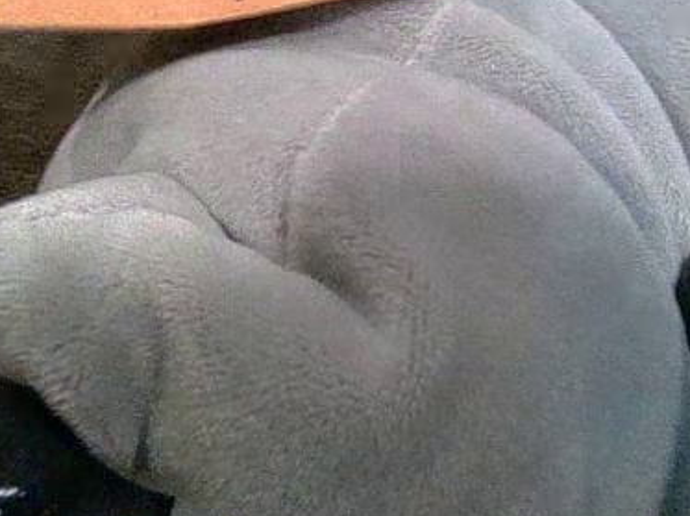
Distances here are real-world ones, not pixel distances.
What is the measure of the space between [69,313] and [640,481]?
0.204 ft

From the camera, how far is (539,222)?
79mm

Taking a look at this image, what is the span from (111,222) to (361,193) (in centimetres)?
2.2

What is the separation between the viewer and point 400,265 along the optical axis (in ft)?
0.229

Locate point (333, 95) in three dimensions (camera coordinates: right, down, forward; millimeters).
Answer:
(-1, -17, 80)

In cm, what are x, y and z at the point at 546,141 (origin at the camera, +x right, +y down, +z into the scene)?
(2.4, -1.4, 8.6)

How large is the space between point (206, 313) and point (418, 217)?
2.2 cm

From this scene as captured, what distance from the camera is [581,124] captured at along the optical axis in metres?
0.093

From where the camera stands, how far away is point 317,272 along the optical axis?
70 mm

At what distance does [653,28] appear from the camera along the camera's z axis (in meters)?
0.115

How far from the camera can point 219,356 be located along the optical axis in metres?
0.064

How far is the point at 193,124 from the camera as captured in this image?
81mm

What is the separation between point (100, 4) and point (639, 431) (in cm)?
8.3

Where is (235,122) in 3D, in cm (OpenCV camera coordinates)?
(-1.1, -1.4, 7.9)

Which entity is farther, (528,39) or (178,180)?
(528,39)

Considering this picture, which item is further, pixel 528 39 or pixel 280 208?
pixel 528 39

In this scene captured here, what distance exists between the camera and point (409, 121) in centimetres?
7.9

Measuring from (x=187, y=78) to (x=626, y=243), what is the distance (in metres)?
0.056

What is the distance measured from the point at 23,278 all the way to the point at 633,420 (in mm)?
64

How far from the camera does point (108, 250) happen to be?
0.065m
